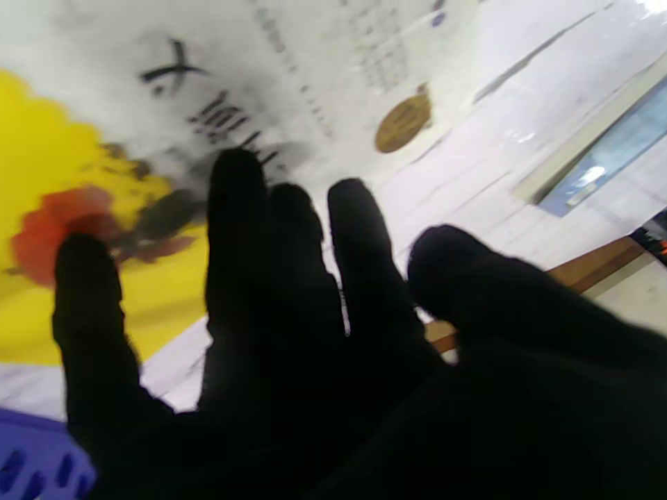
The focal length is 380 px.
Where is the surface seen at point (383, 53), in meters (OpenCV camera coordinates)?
(0.016, -0.066, 0.131)

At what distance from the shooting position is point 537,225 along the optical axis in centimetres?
43.2

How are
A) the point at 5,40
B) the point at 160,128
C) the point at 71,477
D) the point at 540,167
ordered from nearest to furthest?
the point at 5,40, the point at 160,128, the point at 71,477, the point at 540,167

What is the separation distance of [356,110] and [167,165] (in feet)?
0.236

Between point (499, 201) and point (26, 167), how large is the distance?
30.3 cm

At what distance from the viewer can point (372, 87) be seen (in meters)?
0.139

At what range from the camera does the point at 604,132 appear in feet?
1.011

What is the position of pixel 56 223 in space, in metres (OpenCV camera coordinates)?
(-0.082, -0.008, 0.103)

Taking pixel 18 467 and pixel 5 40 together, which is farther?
pixel 18 467

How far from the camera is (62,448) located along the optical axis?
19.8 cm

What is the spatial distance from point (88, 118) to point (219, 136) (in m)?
0.037

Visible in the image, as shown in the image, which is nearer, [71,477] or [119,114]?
[119,114]

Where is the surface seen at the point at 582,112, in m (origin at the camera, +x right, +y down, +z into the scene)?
(0.161, -0.090, 0.269)

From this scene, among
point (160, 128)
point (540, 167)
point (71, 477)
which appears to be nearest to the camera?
point (160, 128)

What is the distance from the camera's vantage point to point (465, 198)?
26.8 cm

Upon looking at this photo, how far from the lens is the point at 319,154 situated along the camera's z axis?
0.489ft

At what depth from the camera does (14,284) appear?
0.109 metres

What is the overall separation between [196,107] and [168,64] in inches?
0.58

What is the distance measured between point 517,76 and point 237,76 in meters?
0.146

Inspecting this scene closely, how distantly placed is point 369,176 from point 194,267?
9.0cm

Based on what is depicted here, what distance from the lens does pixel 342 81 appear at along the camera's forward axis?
12.9 centimetres

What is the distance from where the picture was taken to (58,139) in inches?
3.44

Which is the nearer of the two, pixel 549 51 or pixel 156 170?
pixel 156 170
